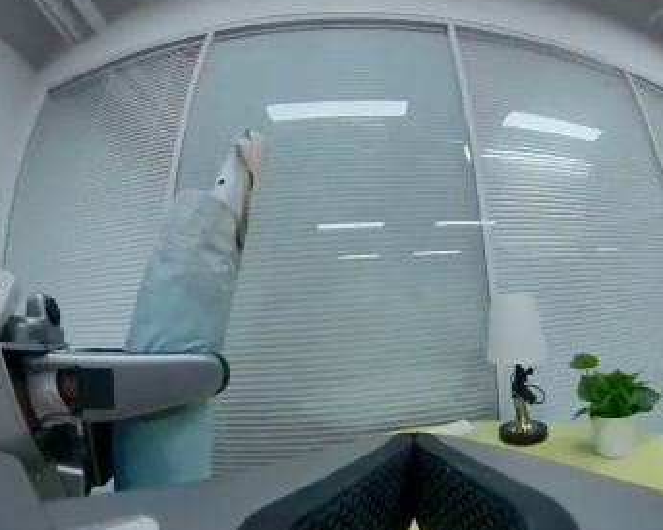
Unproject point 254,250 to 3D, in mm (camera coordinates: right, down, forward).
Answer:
(-252, -47, 979)

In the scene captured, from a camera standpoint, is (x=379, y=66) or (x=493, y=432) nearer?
(x=493, y=432)

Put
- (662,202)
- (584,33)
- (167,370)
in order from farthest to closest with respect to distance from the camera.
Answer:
(584,33) → (662,202) → (167,370)

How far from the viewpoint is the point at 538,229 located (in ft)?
2.87

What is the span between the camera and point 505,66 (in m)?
1.03

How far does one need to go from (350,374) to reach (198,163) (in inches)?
36.13

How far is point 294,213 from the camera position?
98.7 centimetres

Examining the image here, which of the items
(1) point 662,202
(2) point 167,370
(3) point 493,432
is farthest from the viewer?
(1) point 662,202

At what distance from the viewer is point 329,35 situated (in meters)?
1.15

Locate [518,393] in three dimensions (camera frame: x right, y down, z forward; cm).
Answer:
(45.0, 32.4, 58.0)

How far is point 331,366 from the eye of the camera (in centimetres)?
88.0

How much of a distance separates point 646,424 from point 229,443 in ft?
5.38

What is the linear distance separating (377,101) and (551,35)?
3.777 ft

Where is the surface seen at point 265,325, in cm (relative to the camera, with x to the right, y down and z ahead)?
(-20.9, 18.8, 92.8)

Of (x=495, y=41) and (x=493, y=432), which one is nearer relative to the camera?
(x=493, y=432)

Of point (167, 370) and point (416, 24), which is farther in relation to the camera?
point (416, 24)

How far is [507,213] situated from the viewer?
0.90m

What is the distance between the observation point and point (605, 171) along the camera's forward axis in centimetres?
88.3

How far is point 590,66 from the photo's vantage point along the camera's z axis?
3.294 ft

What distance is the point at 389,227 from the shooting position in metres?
0.94

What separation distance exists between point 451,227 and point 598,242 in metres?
0.64

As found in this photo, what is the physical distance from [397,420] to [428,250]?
1.827 feet

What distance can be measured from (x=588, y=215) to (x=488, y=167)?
1.553 feet
